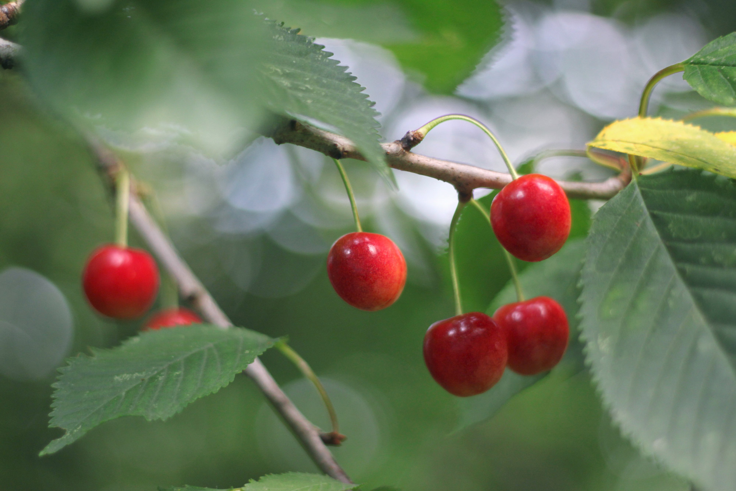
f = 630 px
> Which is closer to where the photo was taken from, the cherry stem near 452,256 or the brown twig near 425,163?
The brown twig is closer.
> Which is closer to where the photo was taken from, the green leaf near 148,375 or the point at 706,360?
The point at 706,360 is closer.
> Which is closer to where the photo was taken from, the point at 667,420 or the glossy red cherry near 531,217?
The point at 667,420 is closer.
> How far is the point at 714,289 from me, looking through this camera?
10.9 cm or so.
